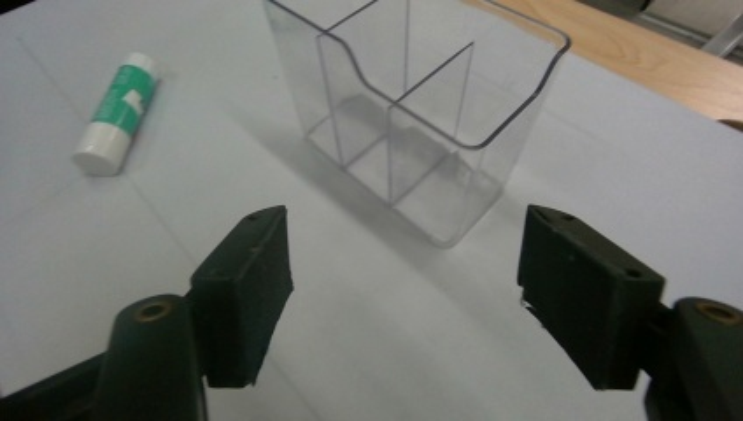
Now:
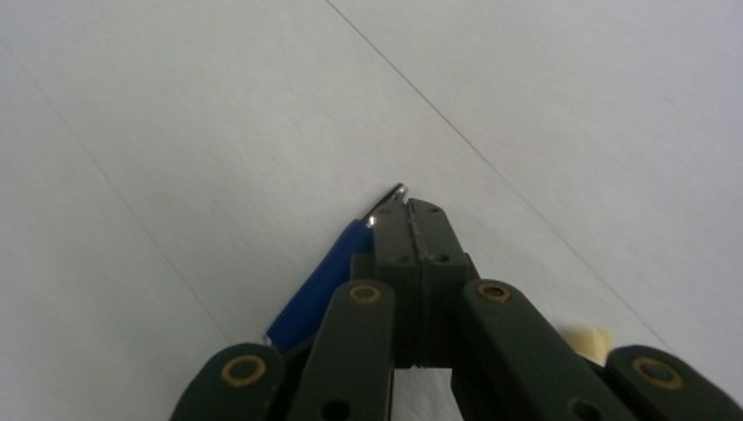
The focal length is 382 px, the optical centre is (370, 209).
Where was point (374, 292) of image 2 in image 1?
on the gripper
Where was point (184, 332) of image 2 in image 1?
out of view
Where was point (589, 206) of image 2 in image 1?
out of view
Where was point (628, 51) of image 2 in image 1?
[507, 404]
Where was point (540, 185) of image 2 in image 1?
out of view
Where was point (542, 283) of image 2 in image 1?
out of view
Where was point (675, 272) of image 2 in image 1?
out of view
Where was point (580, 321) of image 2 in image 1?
out of view
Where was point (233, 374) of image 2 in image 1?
on the gripper
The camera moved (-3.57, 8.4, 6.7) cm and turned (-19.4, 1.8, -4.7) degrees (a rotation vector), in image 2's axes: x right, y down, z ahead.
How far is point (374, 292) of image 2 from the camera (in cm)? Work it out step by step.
Match in image 1: it moves with the camera, so can't triangulate
Depth by eye ~ 7.1 cm
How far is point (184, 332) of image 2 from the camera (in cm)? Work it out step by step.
Match in image 1: out of view, so can't triangulate
Depth by eye ~ 10.8 cm
